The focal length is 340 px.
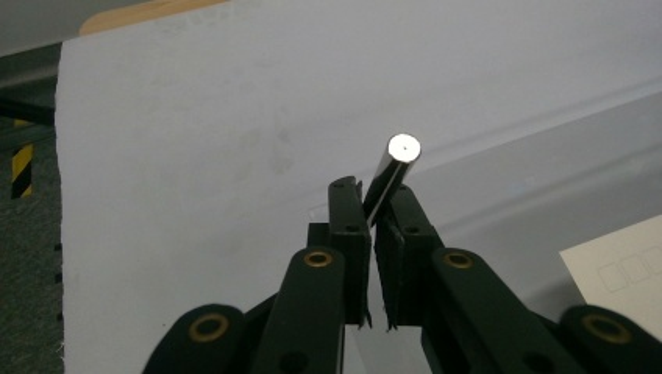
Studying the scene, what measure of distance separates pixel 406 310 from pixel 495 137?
0.165m

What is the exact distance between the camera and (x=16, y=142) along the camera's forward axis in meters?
1.025

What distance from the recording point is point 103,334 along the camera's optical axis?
0.152 meters

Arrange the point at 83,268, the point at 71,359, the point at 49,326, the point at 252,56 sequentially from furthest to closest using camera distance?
1. the point at 49,326
2. the point at 252,56
3. the point at 83,268
4. the point at 71,359

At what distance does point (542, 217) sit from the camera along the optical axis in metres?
0.181

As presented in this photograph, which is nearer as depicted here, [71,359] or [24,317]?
[71,359]

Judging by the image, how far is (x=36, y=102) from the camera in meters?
1.085

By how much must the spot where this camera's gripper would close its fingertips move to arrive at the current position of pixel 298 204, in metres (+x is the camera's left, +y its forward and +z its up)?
(0.027, 0.073, -0.002)

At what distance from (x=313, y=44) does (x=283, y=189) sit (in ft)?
0.426

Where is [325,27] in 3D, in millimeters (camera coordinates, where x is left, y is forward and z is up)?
(5, 270, 128)

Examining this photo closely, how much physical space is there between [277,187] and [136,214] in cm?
7.8

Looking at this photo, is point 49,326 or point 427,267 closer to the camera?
point 427,267

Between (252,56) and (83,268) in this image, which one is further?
(252,56)

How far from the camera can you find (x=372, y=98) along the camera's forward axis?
22.8 centimetres

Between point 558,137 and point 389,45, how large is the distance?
0.133 metres

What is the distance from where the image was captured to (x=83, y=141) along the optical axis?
0.693 ft

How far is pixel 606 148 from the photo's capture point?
0.204 metres

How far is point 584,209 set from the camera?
18.3 centimetres

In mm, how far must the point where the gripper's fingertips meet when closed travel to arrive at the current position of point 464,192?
100

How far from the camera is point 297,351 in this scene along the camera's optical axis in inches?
2.00

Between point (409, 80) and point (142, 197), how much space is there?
0.186 metres

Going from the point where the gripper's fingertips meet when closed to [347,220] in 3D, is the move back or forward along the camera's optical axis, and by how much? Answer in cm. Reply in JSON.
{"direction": "back", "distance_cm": 2.8}

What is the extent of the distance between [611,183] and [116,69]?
33.2 centimetres

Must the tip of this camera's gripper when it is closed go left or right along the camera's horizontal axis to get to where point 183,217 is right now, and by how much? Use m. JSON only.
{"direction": "left", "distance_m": 0.090}

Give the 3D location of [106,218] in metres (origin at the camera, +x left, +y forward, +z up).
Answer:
(0.122, 0.183, -0.017)

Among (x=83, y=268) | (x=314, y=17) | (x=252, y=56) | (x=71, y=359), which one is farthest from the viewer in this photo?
(x=314, y=17)

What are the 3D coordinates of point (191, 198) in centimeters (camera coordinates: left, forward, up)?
(7.8, 18.9, -0.6)
